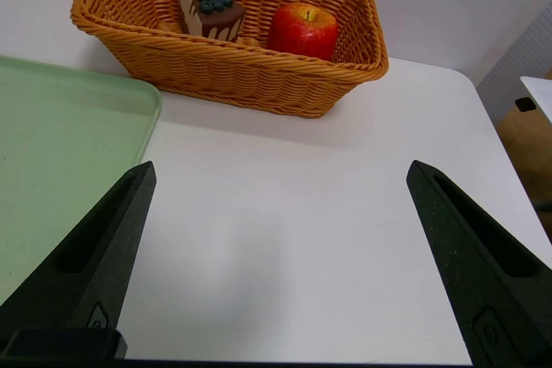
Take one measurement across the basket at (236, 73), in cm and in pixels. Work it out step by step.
Real span: about 26.3 cm
Opposite edges: (116, 58), (387, 58)
Span in the image = 387 - 116 = 271 px
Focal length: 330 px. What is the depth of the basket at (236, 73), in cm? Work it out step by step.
Depth = focal length * real span / span in the image = 330 * 26.3 / 271 = 32.0 cm
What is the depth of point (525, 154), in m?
1.660
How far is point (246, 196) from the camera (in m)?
0.304
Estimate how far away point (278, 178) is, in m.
0.323
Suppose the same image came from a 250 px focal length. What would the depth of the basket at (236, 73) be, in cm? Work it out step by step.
Depth = focal length * real span / span in the image = 250 * 26.3 / 271 = 24.3 cm
